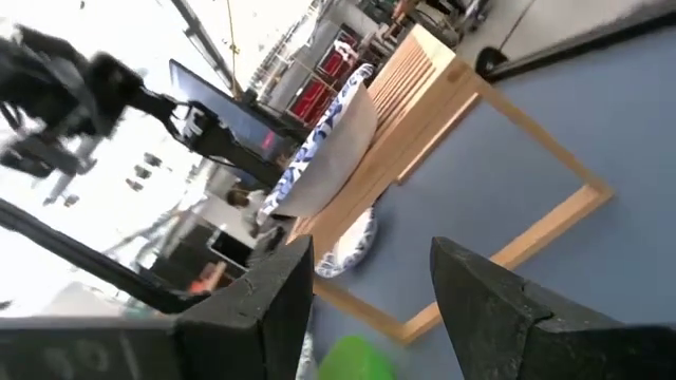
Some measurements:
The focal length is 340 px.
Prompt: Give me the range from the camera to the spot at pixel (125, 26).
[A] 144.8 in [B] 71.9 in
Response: A

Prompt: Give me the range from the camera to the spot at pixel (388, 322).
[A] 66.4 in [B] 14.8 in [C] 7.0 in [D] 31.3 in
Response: B

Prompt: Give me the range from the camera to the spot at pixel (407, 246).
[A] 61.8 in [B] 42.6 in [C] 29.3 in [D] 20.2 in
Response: D

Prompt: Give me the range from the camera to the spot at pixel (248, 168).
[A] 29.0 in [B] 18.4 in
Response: A

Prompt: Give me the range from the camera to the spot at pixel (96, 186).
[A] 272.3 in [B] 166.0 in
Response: B

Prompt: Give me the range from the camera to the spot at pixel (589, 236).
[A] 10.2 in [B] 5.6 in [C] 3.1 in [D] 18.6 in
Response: A

